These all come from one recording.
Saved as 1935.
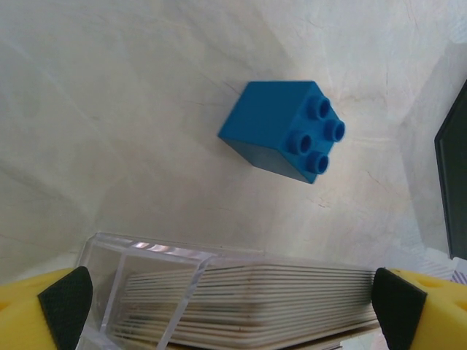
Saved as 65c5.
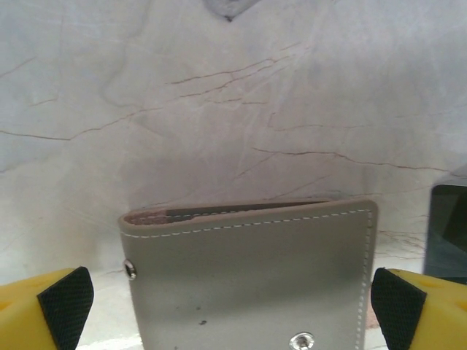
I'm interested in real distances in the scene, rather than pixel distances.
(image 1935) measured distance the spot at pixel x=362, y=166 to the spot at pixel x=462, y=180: 0.229 m
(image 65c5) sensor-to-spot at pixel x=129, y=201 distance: 0.095 m
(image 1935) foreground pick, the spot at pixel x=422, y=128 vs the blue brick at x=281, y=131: the blue brick at x=281, y=131
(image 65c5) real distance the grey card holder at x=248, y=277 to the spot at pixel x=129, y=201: 0.046 m
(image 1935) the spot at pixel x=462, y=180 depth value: 0.363 m
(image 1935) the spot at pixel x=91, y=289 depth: 0.093 m
